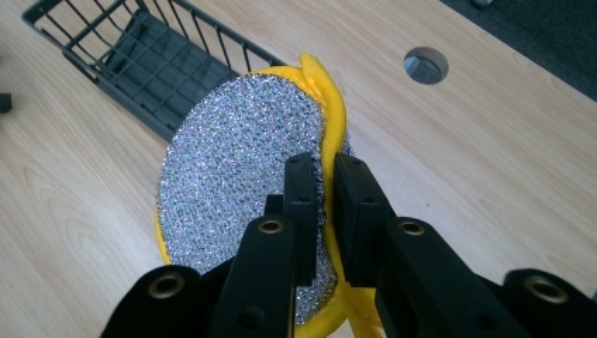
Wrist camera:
Prompt: Where in the image do you see the basket, and how far from the camera (in cm)?
Response: (151, 64), 30.7 centimetres

Prompt: Checking: how far is the surface at (435, 137) from my camera right now (cm)? Number only.
Response: 31.6

Prompt: depth from camera for the surface at (240, 30)
I need it in cm. Number only.
Response: 35.4

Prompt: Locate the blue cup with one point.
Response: No blue cup visible.

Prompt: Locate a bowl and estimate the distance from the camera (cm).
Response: Not in view.

